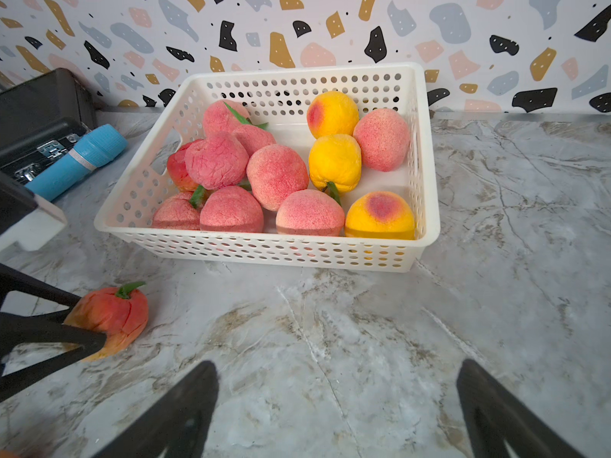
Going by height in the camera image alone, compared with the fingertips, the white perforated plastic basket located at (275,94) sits higher.
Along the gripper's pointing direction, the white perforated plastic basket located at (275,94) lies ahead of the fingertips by 14.5 inches.
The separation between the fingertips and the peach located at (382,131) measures 10.4 inches.
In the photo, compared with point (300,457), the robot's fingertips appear higher.
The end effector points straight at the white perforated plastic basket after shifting 3.8 inches left and 3.2 inches up.
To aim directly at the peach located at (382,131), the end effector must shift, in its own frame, up.
